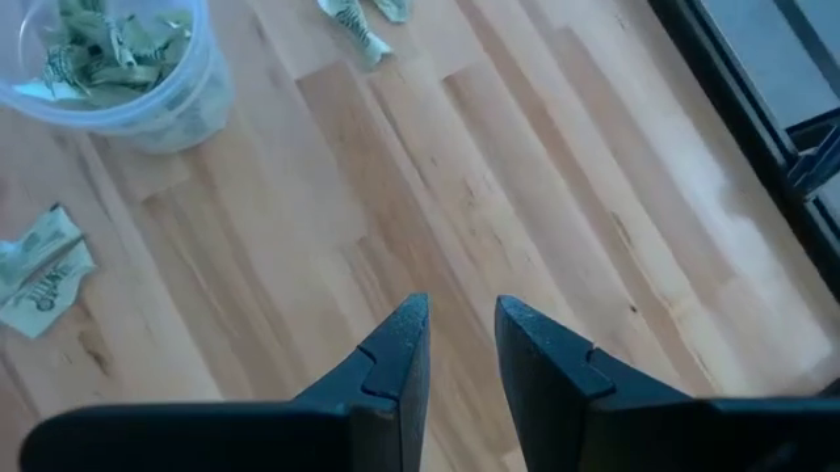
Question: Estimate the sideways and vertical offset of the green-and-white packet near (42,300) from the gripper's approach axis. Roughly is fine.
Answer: The sideways and vertical offset from the gripper's axis to the green-and-white packet near (42,300) is 10 inches left and 3 inches down.

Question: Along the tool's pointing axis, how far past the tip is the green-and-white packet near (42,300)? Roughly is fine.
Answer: The fingertips would draw level with the green-and-white packet near (42,300) after a forward move of 5 inches.

